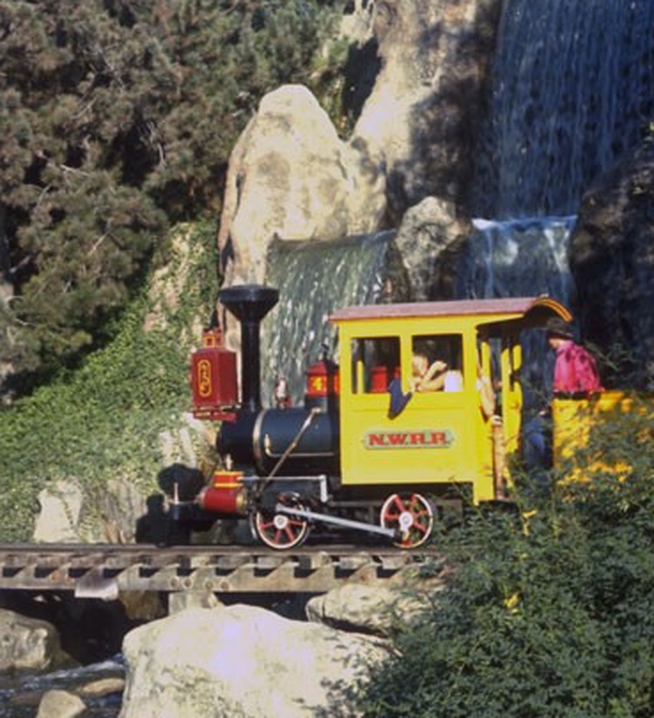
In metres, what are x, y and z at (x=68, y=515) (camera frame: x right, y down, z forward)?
(-3.24, 1.95, 20.82)

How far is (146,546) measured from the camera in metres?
16.5

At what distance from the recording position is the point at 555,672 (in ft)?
27.8

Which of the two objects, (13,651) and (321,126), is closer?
(13,651)

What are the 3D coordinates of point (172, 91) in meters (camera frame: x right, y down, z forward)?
(-2.47, -4.29, 26.71)

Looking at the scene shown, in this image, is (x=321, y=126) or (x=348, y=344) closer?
(x=348, y=344)

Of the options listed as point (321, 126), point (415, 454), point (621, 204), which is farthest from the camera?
point (321, 126)

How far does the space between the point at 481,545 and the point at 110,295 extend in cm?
1682

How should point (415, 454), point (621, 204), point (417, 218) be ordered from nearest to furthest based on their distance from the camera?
point (415, 454) < point (621, 204) < point (417, 218)

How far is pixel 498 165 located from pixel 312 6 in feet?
20.4

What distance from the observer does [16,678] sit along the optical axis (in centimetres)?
1516

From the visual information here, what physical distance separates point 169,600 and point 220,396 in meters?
2.01

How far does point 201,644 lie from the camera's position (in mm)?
10764

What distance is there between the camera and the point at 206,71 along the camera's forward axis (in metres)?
27.2

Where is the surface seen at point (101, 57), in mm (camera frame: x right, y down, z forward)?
(-3548, -4751, 26283)

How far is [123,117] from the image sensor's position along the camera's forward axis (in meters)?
26.1

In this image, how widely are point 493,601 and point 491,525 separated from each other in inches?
24.4

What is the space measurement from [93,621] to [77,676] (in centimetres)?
224

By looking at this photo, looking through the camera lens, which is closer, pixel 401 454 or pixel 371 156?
pixel 401 454

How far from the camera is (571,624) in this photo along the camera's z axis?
8724mm

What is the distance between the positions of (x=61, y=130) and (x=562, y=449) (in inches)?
696

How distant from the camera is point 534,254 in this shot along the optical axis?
783 inches

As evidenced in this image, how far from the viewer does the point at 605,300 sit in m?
17.9
